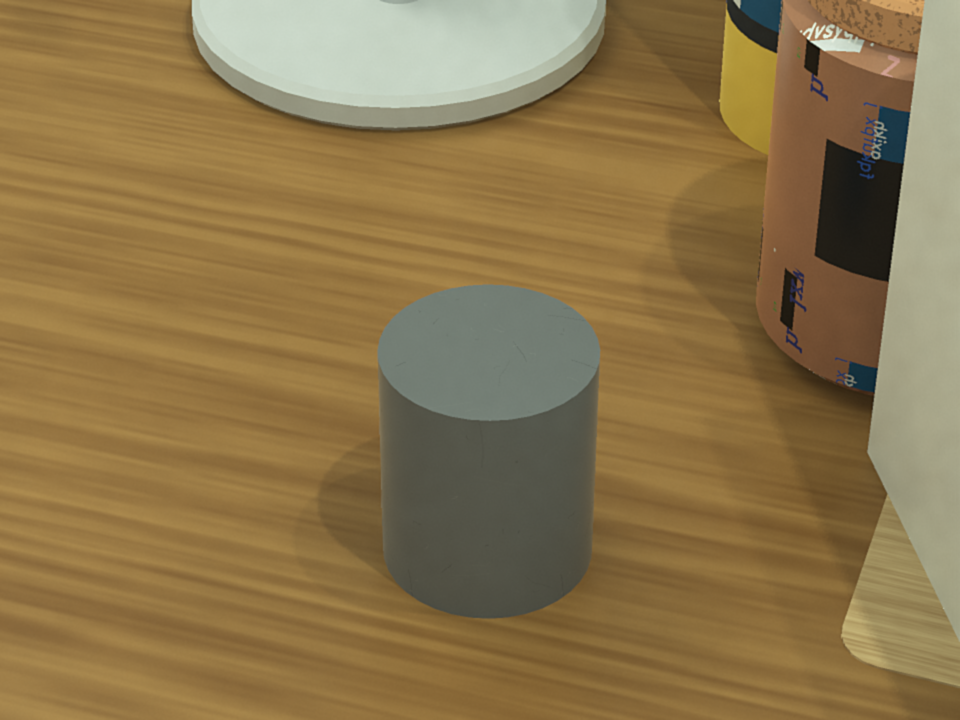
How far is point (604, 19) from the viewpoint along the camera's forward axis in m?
0.92

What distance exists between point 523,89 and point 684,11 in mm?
93

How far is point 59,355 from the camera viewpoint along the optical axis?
77.0 cm

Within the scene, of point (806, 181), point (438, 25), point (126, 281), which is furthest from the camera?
point (438, 25)

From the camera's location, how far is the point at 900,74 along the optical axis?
68.2 centimetres

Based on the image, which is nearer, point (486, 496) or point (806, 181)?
point (486, 496)

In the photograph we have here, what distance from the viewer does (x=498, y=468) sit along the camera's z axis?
2.124 feet

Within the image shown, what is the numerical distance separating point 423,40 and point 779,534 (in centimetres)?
26.6

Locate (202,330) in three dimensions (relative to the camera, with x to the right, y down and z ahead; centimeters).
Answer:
(-8.6, -0.9, 78.0)

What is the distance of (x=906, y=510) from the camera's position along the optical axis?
0.70m

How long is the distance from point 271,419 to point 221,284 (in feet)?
0.23

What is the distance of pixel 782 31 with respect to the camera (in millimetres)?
717

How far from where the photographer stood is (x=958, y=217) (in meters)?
0.64

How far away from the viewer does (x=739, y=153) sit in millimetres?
860

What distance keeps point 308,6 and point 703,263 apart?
19.2cm

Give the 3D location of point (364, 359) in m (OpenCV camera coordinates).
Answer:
(-0.035, 0.000, 0.769)

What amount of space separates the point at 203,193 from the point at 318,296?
7.1 centimetres

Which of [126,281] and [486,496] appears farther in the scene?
[126,281]

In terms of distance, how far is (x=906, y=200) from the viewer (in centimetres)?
67.4

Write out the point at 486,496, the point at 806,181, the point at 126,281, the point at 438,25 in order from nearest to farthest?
the point at 486,496 < the point at 806,181 < the point at 126,281 < the point at 438,25

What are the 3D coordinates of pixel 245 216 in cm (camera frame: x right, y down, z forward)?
(-7.7, -4.7, 82.9)

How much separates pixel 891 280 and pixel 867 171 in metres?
0.03
